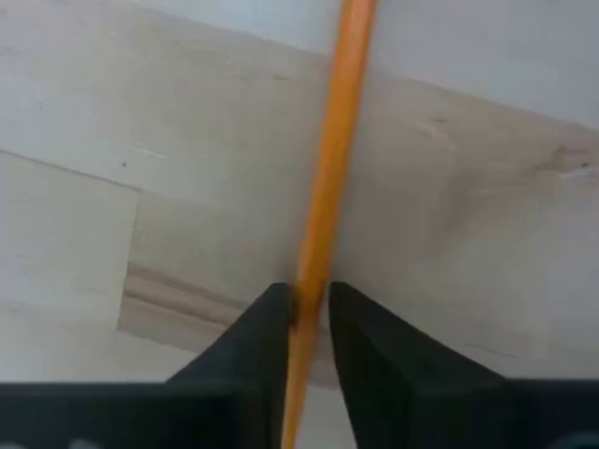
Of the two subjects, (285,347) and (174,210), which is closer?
(285,347)

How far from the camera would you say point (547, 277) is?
0.345ft

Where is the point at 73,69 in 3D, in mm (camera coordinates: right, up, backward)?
(-56, 38, -96)

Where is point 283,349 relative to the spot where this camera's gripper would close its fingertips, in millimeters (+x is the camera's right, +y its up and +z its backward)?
(-6, -5, 32)

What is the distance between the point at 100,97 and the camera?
9.7cm

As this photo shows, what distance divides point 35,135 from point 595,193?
139 mm

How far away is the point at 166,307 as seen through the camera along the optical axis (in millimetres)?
111

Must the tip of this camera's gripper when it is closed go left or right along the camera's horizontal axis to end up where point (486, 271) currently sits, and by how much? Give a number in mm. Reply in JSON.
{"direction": "right", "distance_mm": 44}

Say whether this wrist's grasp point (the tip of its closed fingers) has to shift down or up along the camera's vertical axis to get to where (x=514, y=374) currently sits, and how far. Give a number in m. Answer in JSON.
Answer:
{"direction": "down", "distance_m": 0.021}

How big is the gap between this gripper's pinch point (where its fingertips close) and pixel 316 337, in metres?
0.012

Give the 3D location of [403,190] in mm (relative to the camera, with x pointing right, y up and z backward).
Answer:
(25, 8, -101)

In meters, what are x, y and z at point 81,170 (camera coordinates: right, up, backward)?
(-0.057, 0.014, -0.102)

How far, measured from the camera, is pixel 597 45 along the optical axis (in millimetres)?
92

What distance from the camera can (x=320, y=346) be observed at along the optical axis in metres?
0.111

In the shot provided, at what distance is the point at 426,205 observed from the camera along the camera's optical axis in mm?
102

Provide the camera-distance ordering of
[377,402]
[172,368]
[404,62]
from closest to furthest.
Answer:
[377,402] < [404,62] < [172,368]

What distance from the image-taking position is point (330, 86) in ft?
0.312

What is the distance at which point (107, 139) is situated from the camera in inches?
3.92

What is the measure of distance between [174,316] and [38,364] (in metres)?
0.048

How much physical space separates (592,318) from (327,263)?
69 millimetres

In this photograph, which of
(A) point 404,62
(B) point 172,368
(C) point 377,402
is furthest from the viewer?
(B) point 172,368

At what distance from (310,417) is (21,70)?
0.399 ft

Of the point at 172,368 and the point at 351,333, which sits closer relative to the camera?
the point at 351,333

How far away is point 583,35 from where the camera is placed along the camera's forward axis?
9.1 centimetres

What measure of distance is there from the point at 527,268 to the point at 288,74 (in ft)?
0.249

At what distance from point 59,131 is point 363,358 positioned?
0.301 feet
